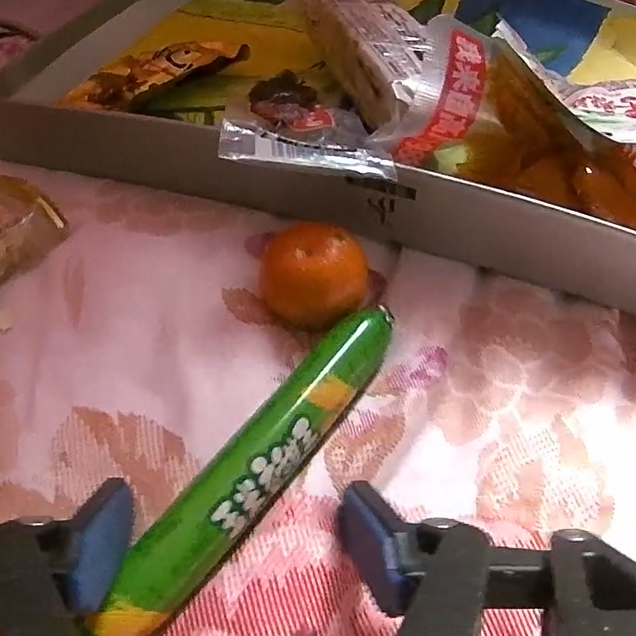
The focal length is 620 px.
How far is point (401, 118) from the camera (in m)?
0.20
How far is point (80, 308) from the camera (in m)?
0.20
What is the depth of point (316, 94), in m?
0.23
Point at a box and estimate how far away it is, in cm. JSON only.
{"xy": [535, 241], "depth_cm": 18.3}
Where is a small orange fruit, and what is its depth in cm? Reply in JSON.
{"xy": [315, 268], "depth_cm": 18.5}
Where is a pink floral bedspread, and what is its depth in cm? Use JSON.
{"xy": [526, 413], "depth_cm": 17.3}
